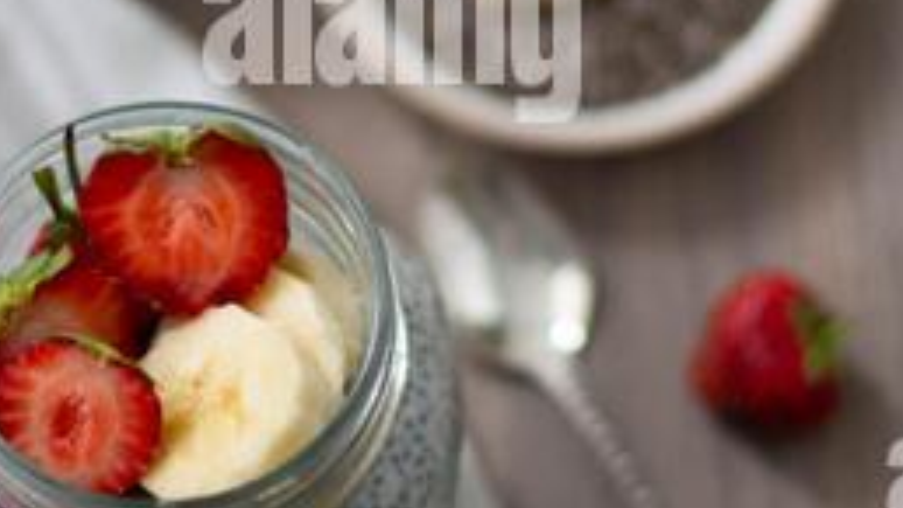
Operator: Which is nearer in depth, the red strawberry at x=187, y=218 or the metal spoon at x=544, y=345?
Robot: red strawberry
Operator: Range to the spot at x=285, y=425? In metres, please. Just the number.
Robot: 0.568
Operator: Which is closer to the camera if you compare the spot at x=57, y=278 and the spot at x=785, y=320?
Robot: spot at x=57, y=278
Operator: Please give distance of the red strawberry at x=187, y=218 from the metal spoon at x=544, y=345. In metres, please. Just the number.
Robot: 0.136
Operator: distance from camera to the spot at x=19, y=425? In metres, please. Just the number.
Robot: 0.569
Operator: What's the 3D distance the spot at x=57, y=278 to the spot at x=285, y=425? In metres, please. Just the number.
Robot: 0.043
